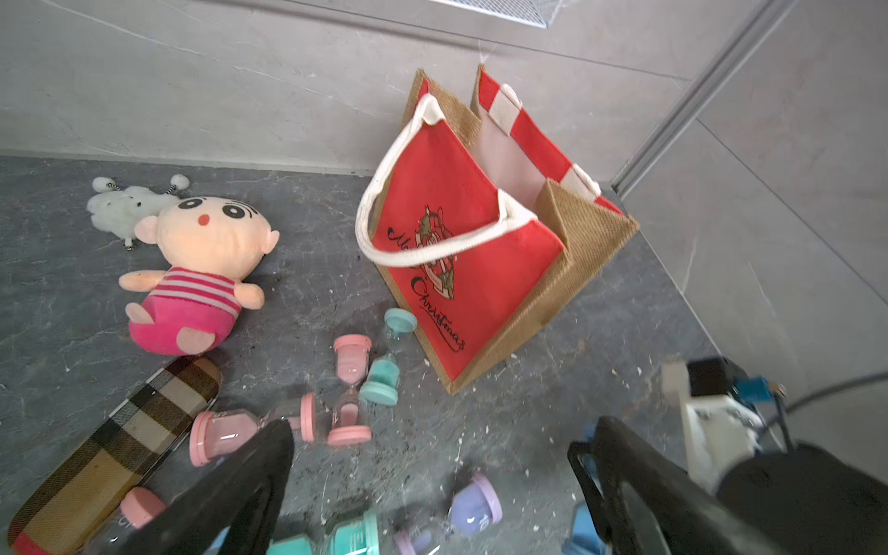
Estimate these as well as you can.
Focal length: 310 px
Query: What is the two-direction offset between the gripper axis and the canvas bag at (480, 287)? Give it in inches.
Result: The gripper should go 1.5 inches to the right and 2.7 inches down.
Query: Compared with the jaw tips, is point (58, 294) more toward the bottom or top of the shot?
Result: Point (58, 294) is closer to the top edge than the jaw tips.
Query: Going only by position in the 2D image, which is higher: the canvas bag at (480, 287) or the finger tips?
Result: The canvas bag at (480, 287) is higher in the 2D image.
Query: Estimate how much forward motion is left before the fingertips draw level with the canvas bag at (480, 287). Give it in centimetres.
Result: Approximately 20.3 centimetres.
